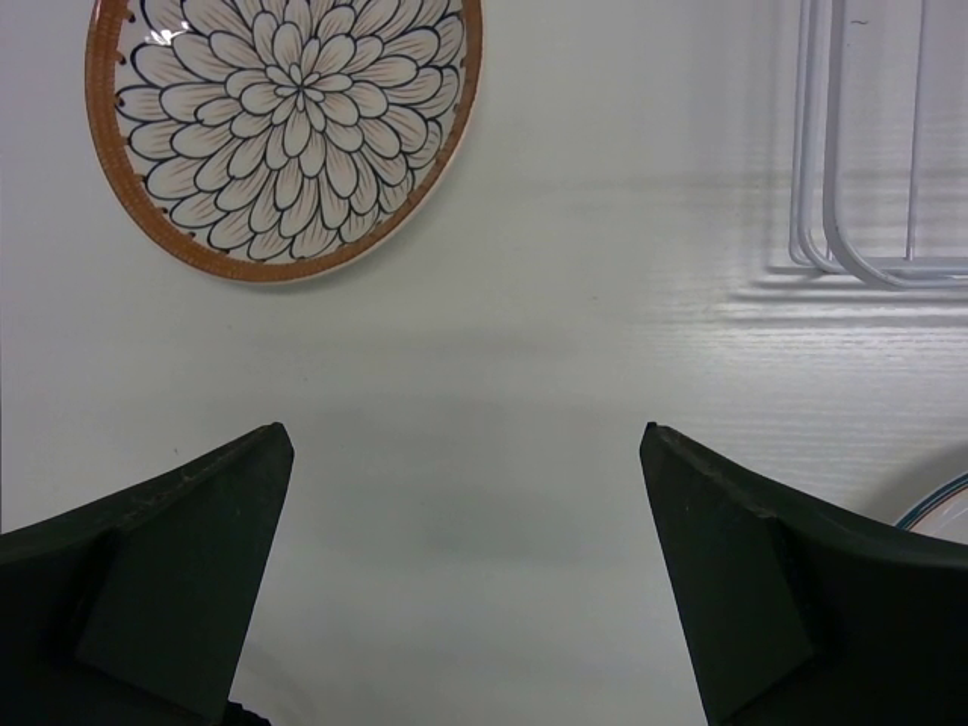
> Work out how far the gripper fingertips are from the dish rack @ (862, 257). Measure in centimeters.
20.7cm
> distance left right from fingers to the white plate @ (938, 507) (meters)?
0.194m to the right
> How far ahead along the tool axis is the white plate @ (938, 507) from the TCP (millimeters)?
28mm
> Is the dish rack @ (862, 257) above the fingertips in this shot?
yes
